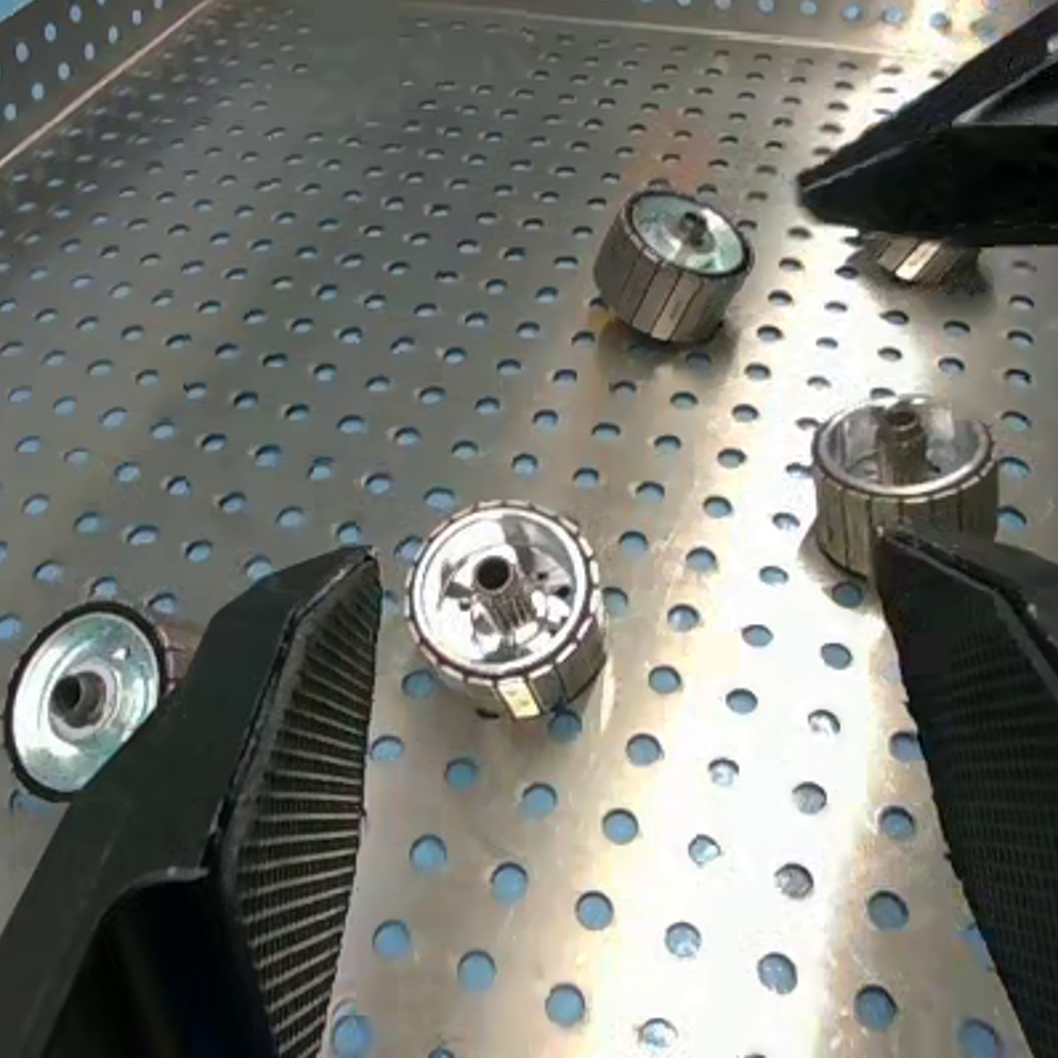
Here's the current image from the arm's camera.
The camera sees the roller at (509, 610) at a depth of 20 cm.
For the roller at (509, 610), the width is 4 cm.
